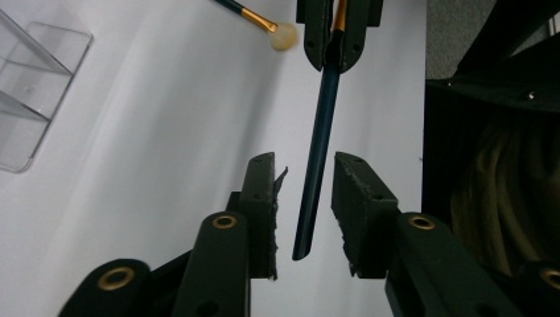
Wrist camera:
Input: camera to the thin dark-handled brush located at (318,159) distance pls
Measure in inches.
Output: ~4.0 in.
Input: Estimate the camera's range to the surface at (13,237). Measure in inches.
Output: ~7.7 in.
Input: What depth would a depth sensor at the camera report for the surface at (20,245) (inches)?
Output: ~7.7 in.
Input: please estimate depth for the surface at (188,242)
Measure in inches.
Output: ~7.9 in.
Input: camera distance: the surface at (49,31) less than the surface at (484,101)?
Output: Yes.
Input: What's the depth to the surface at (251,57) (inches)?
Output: ~9.7 in.
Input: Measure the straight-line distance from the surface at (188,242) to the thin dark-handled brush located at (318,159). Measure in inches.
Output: ~5.5 in.
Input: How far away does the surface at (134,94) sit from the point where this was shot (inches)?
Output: ~9.1 in.
